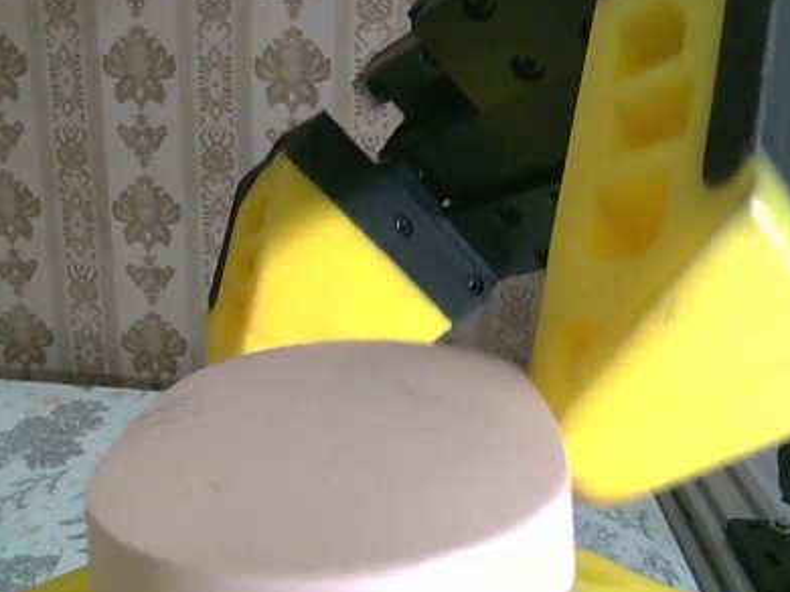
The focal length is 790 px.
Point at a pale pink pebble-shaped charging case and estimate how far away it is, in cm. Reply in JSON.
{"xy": [333, 536], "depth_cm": 5.1}
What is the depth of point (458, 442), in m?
0.07
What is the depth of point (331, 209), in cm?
17.5
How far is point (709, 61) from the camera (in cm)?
8.5
